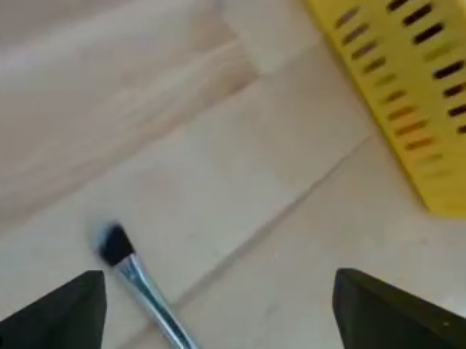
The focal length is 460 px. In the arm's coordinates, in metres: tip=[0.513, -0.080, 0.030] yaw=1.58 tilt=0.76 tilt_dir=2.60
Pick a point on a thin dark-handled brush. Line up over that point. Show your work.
Thin dark-handled brush: pixel (172, 334)
Spot straight below the gripper: (164, 304)
Gap right in the image ≈ 0.002 m
Gap up in the image ≈ -0.008 m
Image right, in the arm's axes = (cos(yaw), sin(yaw)) = (cos(1.58), sin(1.58)) = (-0.009, 1.000)
Image up, in the arm's axes = (-sin(yaw), cos(yaw)) = (-1.000, -0.009)
Move = gap right × image right + gap up × image up = 0.002 × (-0.009, 1.000) + (-0.008) × (-1.000, -0.009) = (0.008, 0.002) m
Target = tip + move = (0.513, -0.080) + (0.008, 0.002) = (0.521, -0.078) m
Length of the move = √(0.008² + 0.002²) = 0.008 m
Lined up before the move (within 0.02 m)? 0.008 < 0.02, so yes
